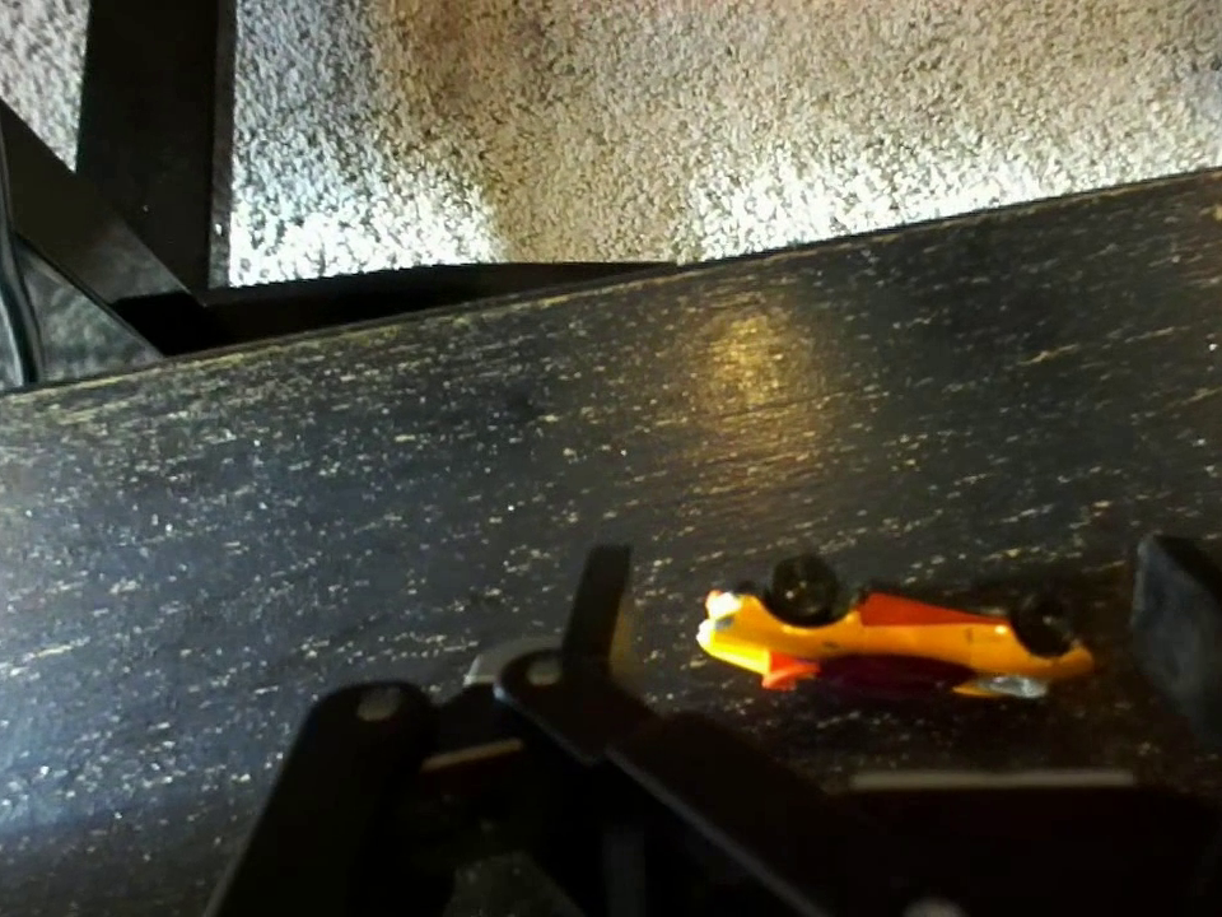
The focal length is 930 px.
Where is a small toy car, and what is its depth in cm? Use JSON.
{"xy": [889, 645], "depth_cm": 17.0}
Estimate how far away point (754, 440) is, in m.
0.208
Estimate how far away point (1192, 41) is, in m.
0.784
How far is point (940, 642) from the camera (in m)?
0.169
